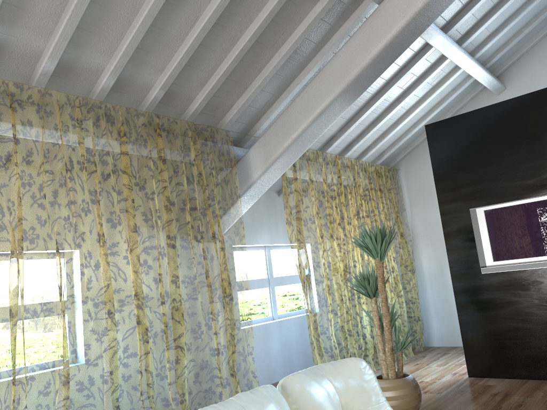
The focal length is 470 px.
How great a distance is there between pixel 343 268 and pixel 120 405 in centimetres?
1017

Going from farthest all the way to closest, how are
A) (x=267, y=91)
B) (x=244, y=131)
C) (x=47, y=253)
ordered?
(x=47, y=253)
(x=244, y=131)
(x=267, y=91)

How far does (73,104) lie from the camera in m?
8.51

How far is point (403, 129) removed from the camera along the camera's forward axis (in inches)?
250

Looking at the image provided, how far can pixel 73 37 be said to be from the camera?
10.0 feet

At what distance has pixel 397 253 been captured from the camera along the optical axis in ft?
44.1

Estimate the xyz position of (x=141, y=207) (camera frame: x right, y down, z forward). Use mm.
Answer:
(-2461, 55, 8819)

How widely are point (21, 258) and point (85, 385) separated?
4926 mm

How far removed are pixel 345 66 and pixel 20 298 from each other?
6.37m

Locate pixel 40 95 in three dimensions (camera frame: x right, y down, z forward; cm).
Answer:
(-403, -190, 819)

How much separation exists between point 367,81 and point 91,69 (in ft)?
7.07

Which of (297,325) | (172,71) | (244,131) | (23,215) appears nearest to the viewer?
(172,71)

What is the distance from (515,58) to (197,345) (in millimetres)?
6831

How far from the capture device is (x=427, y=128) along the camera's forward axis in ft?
16.6

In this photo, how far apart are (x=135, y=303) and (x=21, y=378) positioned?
436 centimetres

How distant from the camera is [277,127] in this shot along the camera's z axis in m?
4.31

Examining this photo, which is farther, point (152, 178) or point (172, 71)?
point (152, 178)

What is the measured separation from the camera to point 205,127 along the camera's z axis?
9.53 meters

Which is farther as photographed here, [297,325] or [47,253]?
[47,253]

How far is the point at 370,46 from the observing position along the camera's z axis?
12.2 ft

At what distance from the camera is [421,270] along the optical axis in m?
6.75

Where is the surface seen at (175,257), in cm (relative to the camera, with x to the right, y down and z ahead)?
(-263, 140, 1271)

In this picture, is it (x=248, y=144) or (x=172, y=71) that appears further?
(x=248, y=144)
